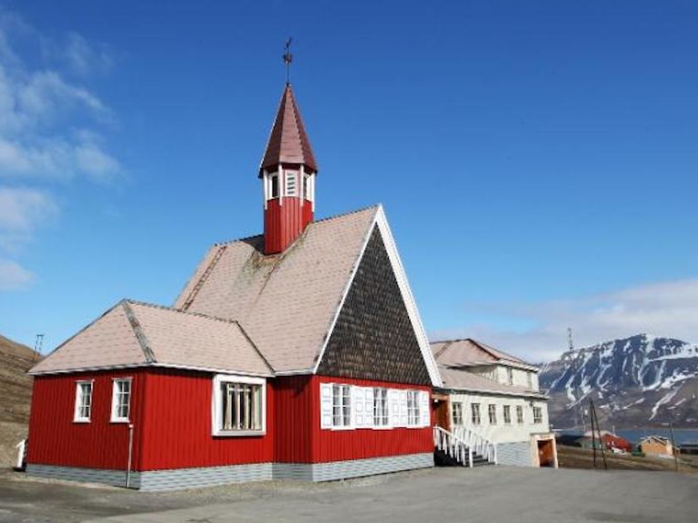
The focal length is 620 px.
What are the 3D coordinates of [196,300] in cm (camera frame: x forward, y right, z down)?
(2839, -712, 181)

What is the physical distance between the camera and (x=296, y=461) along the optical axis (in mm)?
21191

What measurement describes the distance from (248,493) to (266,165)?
54.3 ft

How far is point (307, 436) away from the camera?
69.0ft

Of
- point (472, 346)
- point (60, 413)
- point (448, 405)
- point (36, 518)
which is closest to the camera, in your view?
point (36, 518)

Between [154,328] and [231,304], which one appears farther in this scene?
[231,304]

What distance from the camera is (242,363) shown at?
21265 millimetres

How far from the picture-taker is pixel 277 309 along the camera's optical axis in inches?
970

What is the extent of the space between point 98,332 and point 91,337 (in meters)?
0.31

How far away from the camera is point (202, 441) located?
1934 centimetres

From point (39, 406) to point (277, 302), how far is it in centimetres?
952

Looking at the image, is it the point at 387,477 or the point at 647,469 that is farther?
the point at 647,469

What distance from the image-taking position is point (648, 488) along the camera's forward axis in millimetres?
20335

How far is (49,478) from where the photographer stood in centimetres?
1952

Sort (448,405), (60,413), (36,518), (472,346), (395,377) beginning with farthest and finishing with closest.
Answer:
(472,346) > (448,405) > (395,377) > (60,413) > (36,518)

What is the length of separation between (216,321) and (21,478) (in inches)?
329

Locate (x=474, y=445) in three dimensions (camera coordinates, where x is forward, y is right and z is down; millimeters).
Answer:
(30625, 6094, 9007)

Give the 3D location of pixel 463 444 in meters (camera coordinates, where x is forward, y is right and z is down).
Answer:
(28.46, 5.17, 8.34)

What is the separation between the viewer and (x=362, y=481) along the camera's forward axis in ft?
72.0

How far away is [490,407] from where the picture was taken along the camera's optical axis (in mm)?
37565

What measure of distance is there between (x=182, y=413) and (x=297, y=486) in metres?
4.47

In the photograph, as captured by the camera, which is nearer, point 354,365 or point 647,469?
point 354,365

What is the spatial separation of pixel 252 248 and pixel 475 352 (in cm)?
2299
